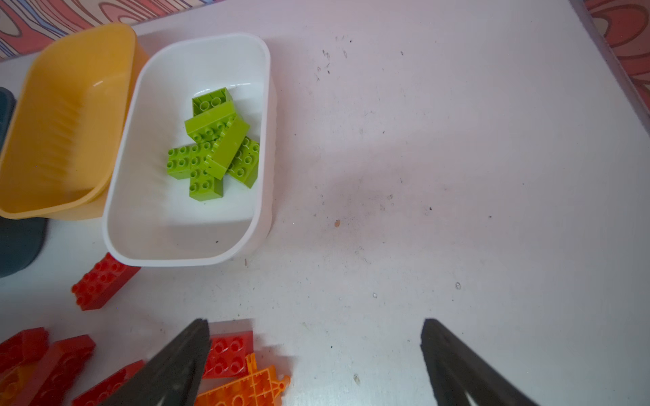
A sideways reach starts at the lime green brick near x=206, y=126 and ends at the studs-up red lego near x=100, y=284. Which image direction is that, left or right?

left

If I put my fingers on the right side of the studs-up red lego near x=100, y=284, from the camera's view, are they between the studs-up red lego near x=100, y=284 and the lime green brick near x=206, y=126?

yes

